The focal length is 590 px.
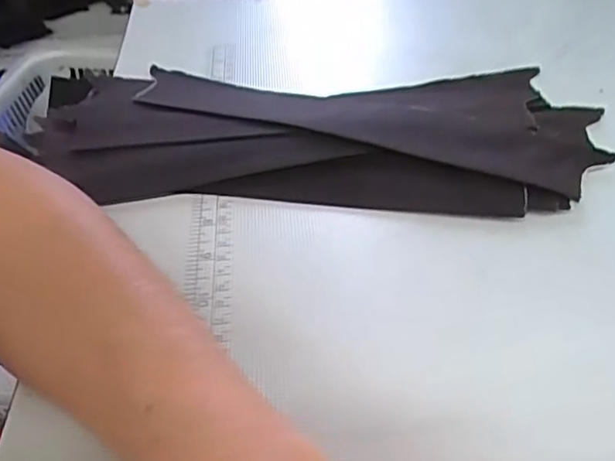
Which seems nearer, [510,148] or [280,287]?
[280,287]

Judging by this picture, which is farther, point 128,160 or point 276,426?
point 128,160

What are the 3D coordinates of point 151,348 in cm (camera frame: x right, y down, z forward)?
(-5.6, 4.2, 21.5)

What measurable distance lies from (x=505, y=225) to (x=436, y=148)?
5.8 cm

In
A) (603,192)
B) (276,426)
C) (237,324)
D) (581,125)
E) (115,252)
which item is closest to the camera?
(276,426)

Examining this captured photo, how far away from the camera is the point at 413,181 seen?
1.067 feet

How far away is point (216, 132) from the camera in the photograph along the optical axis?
36.0 cm

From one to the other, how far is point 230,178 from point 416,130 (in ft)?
0.370

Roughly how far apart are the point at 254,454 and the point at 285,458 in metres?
0.010

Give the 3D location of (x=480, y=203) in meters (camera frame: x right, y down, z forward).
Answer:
(0.094, -0.015, 0.317)

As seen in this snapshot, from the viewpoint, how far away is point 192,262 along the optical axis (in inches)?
11.86

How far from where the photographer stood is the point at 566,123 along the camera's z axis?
37.9 centimetres

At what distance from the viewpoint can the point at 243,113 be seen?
37.3 centimetres

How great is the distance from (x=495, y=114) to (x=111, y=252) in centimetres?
25.0

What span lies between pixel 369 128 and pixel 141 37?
0.471m

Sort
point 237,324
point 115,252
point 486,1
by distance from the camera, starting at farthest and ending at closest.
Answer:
point 486,1, point 237,324, point 115,252

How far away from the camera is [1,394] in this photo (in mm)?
382

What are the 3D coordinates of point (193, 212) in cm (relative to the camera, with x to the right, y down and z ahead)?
(-6.3, -1.0, 33.0)

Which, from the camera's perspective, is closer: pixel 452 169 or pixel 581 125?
pixel 452 169

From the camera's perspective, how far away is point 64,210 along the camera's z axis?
0.837 feet

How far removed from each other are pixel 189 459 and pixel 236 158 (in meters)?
0.197

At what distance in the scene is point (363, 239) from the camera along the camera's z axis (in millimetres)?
318

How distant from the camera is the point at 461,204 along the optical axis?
31.7 centimetres
